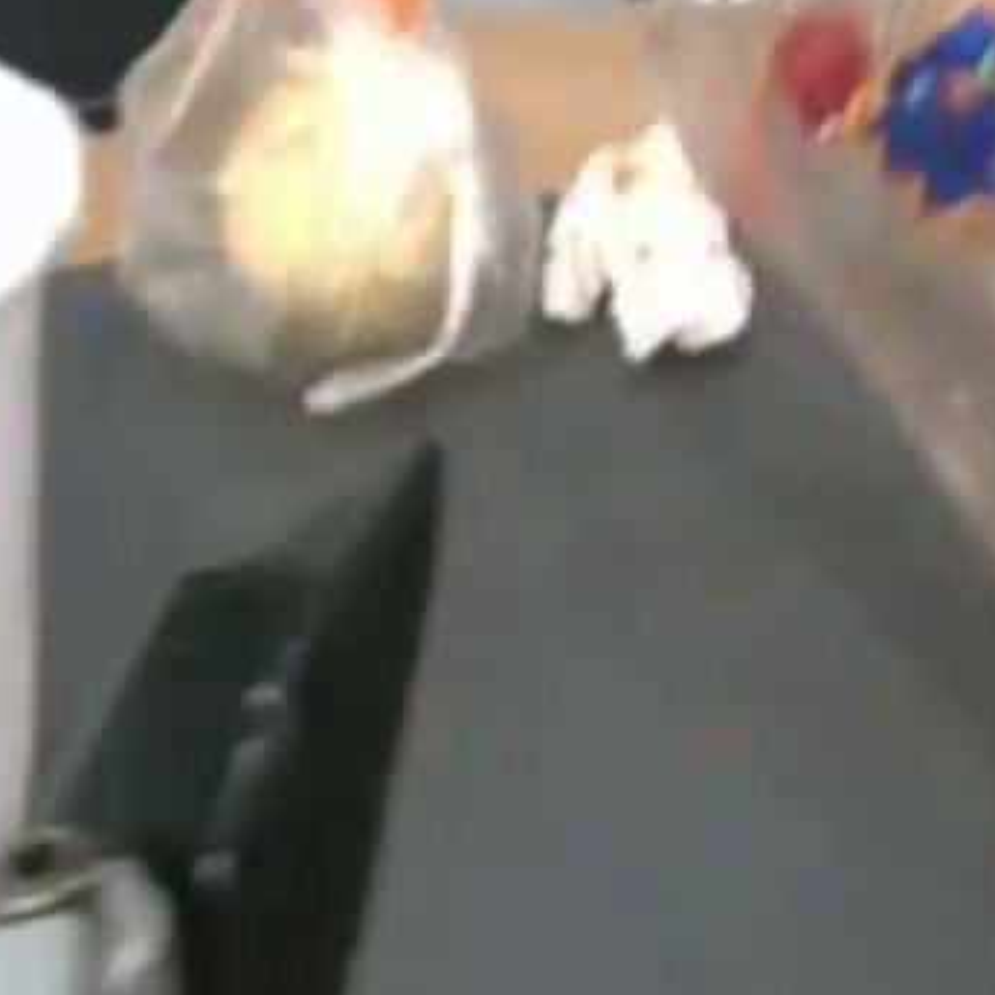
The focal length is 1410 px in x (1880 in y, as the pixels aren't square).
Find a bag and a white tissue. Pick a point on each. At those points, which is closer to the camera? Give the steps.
Bag: pixel (332, 236), depth ~ 36.6 cm
White tissue: pixel (642, 242), depth ~ 44.7 cm
Compare the depths: 36.6 < 44.7
Answer: bag
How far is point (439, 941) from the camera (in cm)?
23.8
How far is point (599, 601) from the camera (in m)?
0.319
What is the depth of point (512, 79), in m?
0.665
